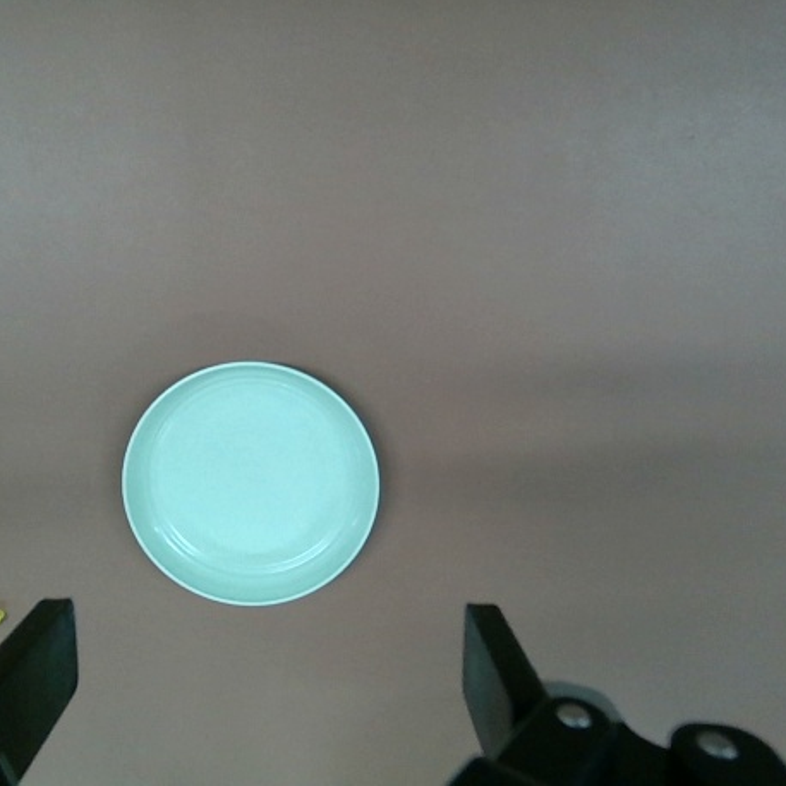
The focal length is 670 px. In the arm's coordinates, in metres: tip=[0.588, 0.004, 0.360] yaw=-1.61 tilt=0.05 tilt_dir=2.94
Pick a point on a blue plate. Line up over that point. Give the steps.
Blue plate: at (249, 476)
Going straight down, the gripper lands at: (304, 382)
Error right in the image ≈ -0.046 m
Error up in the image ≈ -0.080 m
Image right, in the arm's axes = (cos(yaw), sin(yaw)) = (cos(-1.61), sin(-1.61)) = (-0.039, -0.999)
Image up, in the arm's axes = (-sin(yaw), cos(yaw)) = (0.999, -0.039)
Move = error right × image right + error up × image up = -0.046 × (-0.039, -0.999) + (-0.080) × (0.999, -0.039) = (-0.078, 0.049) m
New position = tip + move = (0.588, 0.004) + (-0.078, 0.049) = (0.510, 0.053) m
Distance to move = √((-0.078)² + 0.049²) = 0.092 m
Already lined up (within 0.02 m)? 0.092 ≥ 0.02, so no
